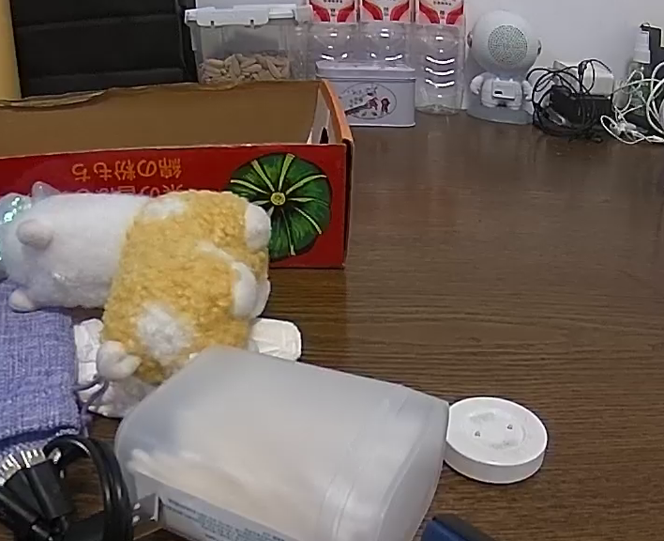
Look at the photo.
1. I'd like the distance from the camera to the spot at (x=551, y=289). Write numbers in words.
thirty-seven centimetres
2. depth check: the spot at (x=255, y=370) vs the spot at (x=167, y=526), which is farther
the spot at (x=255, y=370)
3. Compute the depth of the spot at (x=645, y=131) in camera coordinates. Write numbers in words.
seventy-seven centimetres
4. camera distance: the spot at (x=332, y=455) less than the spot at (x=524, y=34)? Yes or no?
yes
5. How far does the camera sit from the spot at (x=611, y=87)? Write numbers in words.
seventy-seven centimetres
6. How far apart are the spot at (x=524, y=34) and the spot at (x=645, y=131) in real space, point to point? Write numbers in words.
eighteen centimetres
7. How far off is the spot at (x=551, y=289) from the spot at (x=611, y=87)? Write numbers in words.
fifty-one centimetres
